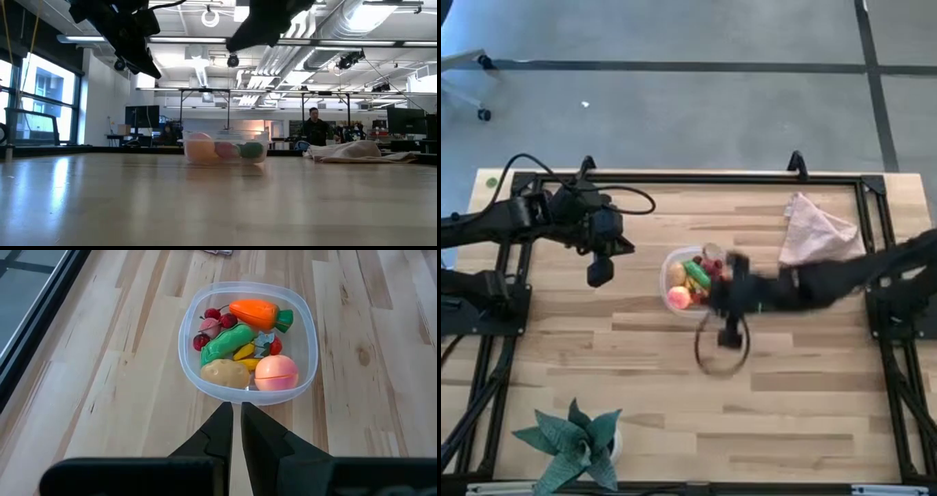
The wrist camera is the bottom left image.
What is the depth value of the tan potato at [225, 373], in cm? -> 27.2 centimeters, roughly.
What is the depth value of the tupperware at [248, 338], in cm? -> 29.9 centimeters, roughly.
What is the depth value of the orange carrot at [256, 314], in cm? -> 30.5 centimeters, roughly.
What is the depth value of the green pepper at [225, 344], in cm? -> 29.0 centimeters, roughly.
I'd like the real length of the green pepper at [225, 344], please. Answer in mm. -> I'd guess 80 millimeters.
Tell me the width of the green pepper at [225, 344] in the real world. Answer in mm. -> About 31 millimeters, judging by the image.
